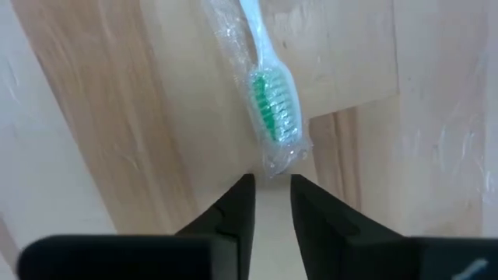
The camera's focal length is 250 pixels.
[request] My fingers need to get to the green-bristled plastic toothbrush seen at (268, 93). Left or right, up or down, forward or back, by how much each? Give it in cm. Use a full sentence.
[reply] From the current fingertip position, the green-bristled plastic toothbrush seen at (268, 93) is reached by moving 0.3 centimetres to the left, 3.9 centimetres up and 0.2 centimetres back.
